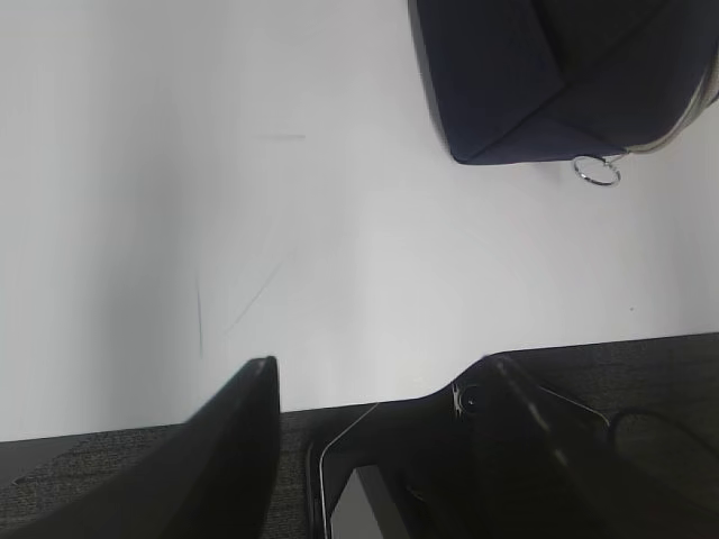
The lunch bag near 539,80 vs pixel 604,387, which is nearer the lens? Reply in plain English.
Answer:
Looks like the lunch bag near 539,80.
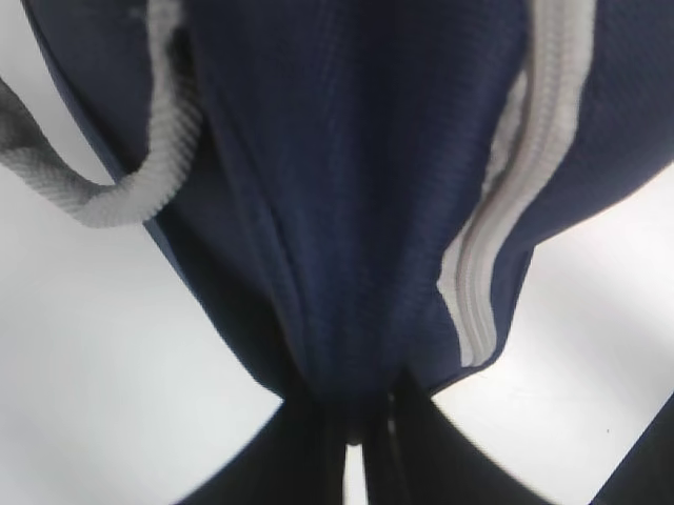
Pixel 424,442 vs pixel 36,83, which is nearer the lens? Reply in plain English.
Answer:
Looks like pixel 424,442.
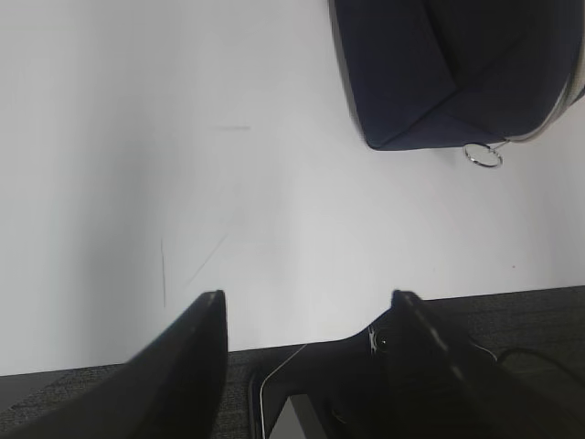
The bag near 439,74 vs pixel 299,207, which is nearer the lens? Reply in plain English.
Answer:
Looks like the bag near 439,74.
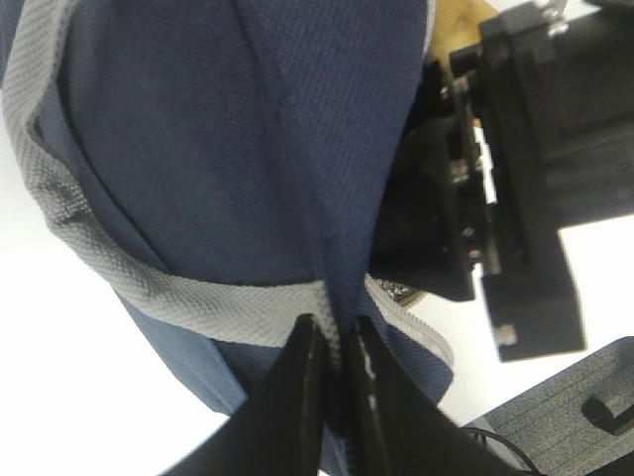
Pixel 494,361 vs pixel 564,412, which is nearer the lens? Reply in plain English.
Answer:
Looks like pixel 494,361.
